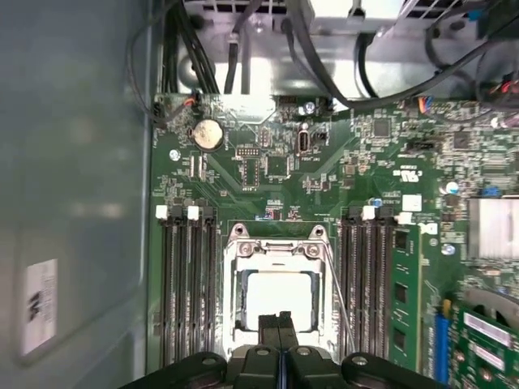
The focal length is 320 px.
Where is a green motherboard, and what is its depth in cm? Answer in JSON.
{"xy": [386, 177], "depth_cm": 22.8}
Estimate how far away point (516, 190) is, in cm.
22.8
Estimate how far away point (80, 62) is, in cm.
13.9
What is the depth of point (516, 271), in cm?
22.7
